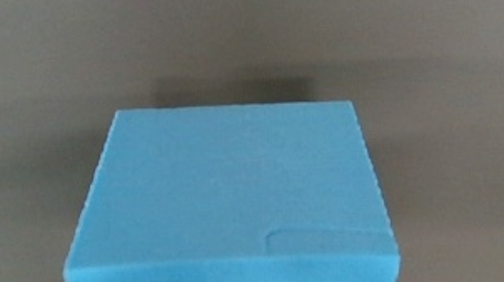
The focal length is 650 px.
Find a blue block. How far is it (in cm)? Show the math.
Pixel: (232, 266)
Edges: (65, 275), (396, 275)
Span in pixels = 396 - 65 = 331 px
Real span ≈ 6.2 cm
Depth = focal length · real span / span in pixels = 650 · 6.2 / 331 = 12.2 cm
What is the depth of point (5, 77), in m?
0.199
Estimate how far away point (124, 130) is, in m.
0.158
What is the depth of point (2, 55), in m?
0.197
